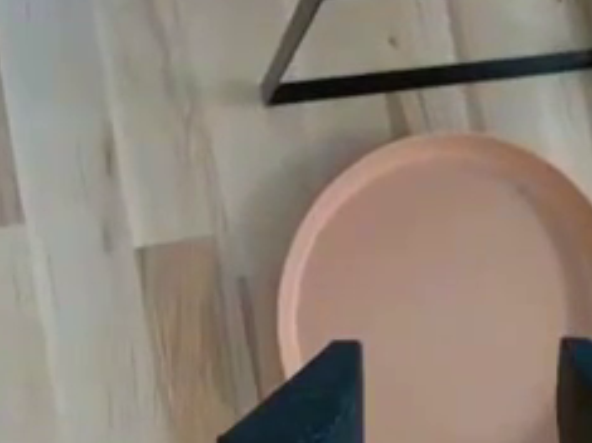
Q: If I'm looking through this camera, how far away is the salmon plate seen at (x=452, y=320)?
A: 41.2 centimeters
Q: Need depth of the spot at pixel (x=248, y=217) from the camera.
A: 40.0 centimeters
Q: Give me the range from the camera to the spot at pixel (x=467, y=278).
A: 41.6 centimeters
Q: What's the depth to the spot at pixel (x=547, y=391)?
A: 41.7 centimeters
